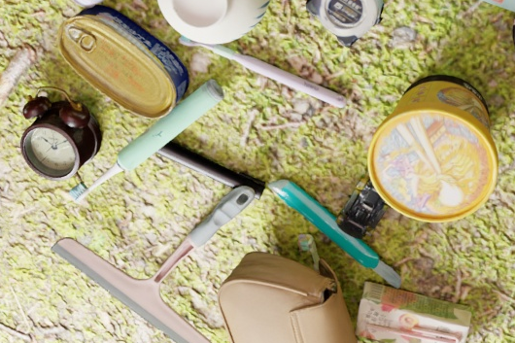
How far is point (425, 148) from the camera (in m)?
0.805
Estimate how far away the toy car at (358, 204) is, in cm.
95.4
